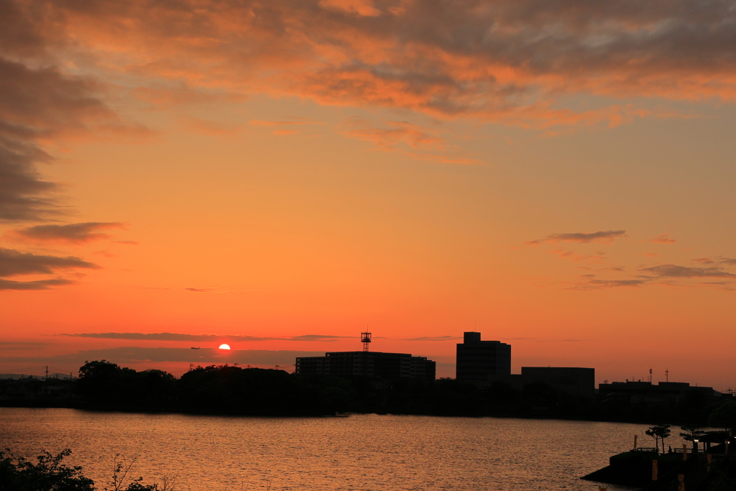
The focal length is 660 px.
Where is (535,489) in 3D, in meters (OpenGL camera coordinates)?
(19.62, -28.69, -77.31)

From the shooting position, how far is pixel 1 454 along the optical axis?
31484 millimetres

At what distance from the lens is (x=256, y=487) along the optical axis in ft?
243

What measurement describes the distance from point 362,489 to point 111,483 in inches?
1077

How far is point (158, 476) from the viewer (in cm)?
7856

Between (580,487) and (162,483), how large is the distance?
48823mm

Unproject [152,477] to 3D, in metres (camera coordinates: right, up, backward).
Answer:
(-25.21, -27.19, -77.12)

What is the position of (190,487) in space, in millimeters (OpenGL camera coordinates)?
(-19570, -26675, -72750)

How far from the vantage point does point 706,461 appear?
221 ft

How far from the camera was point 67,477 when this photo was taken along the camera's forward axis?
29297 mm

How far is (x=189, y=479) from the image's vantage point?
77.8 meters

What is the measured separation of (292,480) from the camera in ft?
261

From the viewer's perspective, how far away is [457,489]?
77375 mm

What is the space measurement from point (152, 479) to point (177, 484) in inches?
157

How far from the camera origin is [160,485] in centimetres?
7294
